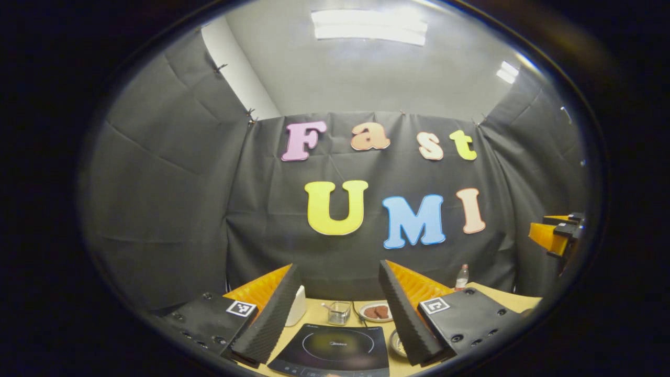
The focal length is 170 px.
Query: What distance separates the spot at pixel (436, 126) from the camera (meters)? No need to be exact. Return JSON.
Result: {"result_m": 1.05}
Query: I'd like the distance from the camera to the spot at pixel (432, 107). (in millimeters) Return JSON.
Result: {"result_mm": 1965}
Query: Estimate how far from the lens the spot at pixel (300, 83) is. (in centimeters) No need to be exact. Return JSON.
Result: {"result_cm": 181}
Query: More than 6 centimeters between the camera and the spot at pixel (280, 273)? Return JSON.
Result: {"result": true}
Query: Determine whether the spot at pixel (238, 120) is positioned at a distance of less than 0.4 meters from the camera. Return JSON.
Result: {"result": false}
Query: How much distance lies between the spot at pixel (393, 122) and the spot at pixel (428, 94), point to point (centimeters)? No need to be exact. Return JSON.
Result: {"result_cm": 148}
